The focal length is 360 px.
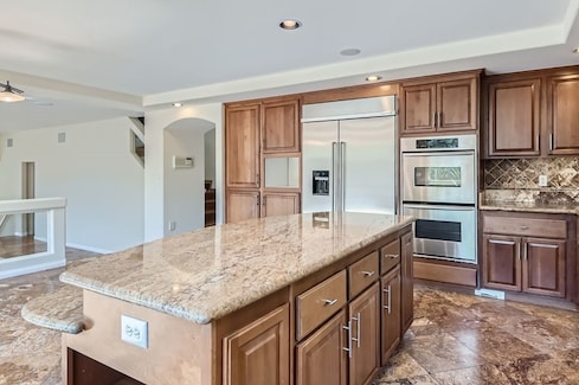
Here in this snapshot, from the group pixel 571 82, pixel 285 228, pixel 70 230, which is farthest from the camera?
pixel 70 230

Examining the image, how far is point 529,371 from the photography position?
7.28 feet

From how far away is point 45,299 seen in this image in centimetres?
150

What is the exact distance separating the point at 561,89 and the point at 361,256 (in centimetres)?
294

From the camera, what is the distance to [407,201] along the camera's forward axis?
3.77 metres

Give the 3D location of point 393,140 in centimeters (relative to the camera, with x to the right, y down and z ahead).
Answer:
(112, -56, 380)

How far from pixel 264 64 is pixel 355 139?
1275 mm

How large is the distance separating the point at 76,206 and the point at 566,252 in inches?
290

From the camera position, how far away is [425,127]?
3.64 m

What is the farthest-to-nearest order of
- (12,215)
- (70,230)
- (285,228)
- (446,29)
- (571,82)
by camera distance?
1. (70,230)
2. (12,215)
3. (571,82)
4. (446,29)
5. (285,228)

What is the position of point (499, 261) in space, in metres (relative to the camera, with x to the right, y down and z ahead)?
(2.02, 0.66, 3.41)

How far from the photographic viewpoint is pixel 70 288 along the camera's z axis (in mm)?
1598

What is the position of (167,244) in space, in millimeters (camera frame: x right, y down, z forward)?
(-560, 238, 1750)

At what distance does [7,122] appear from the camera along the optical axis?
22.8 ft

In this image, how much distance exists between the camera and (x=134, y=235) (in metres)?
6.08

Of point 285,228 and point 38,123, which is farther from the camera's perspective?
point 38,123

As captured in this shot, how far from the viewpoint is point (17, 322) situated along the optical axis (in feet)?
10.7

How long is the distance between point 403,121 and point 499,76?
1.04 meters

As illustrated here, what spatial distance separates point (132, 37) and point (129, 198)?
3.64m

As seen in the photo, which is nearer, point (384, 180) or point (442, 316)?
point (442, 316)

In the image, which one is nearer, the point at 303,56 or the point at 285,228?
the point at 285,228

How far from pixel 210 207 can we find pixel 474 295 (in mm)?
5087

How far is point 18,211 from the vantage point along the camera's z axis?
4901mm
